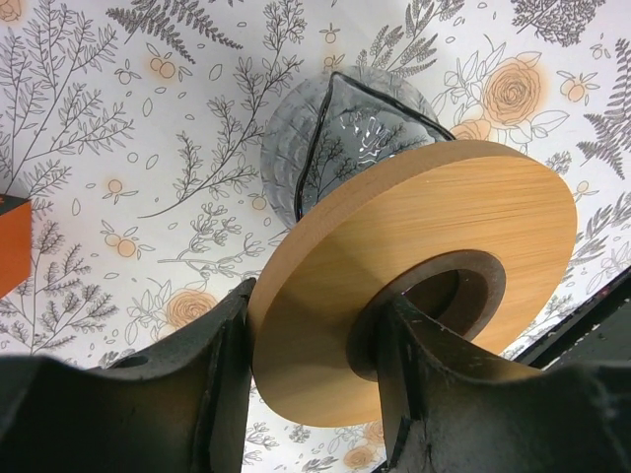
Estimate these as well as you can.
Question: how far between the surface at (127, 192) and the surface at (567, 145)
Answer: About 29.2 cm

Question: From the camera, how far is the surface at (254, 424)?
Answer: About 32.8 cm

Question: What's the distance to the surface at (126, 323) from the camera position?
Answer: About 27.8 cm

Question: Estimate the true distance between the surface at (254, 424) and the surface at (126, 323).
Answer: About 13.8 cm

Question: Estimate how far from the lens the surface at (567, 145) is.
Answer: About 26.0 cm

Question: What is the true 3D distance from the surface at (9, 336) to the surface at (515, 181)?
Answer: About 33.3 cm

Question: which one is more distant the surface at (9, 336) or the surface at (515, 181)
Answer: The surface at (9, 336)

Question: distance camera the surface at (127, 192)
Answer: About 24.2 cm

